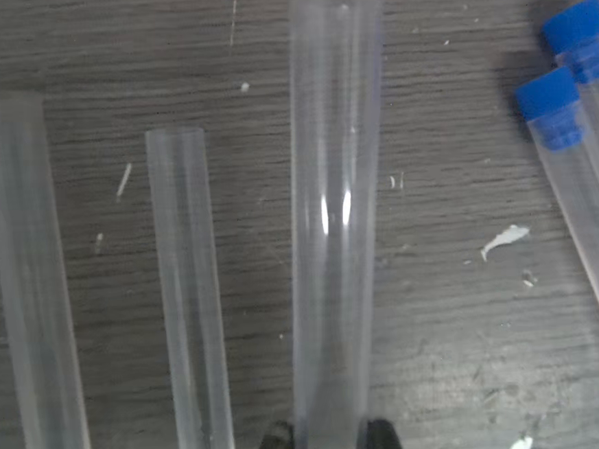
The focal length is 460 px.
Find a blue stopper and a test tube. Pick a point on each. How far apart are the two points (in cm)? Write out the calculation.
Blue stopper: pixel (549, 97), depth ≈ 12.8 cm
Test tube: pixel (9, 114), depth ≈ 12.8 cm
Difference in the image plane ≈ 15.1 cm
Depth difference = 12.8 − 12.8 = 0.0 cm
Straight-line distance = √(difference in the image plane² + depth difference²) = √(15.1² + 0.0²) = 15.1 cm
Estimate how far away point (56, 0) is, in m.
0.130
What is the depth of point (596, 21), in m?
0.128
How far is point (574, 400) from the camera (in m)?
0.139
